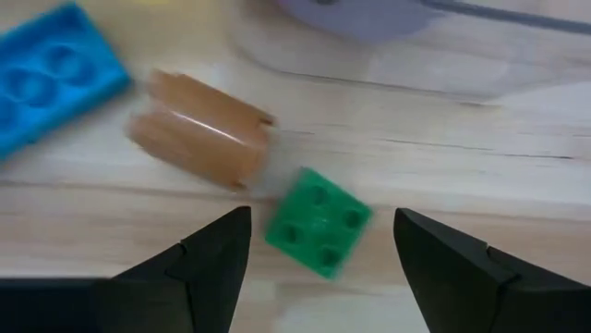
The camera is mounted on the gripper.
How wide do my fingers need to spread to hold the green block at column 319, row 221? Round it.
3 centimeters.
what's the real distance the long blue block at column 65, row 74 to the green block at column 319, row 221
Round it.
11 centimeters.
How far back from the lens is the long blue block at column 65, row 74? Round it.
11 centimeters.
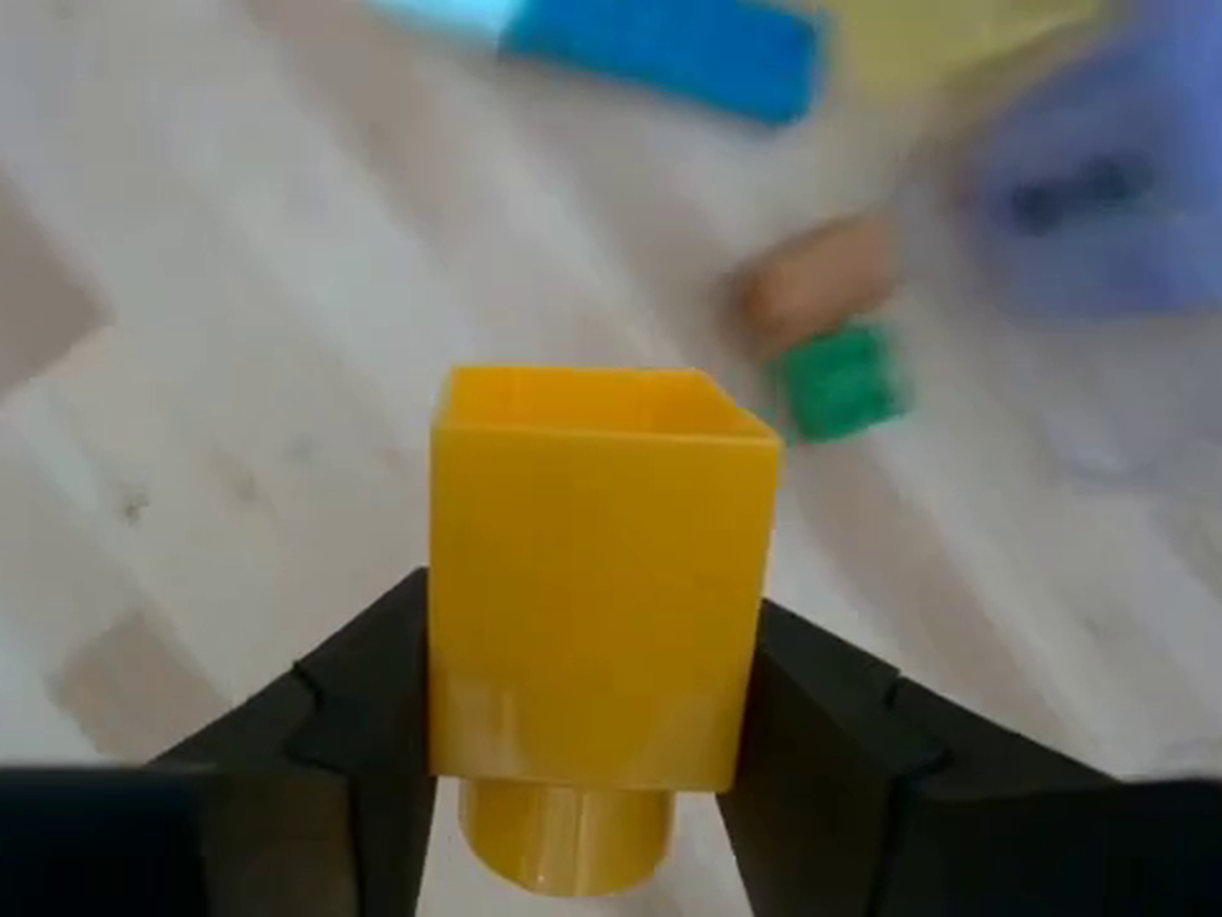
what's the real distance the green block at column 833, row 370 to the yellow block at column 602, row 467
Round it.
21 centimeters.
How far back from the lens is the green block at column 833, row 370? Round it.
25 centimeters.
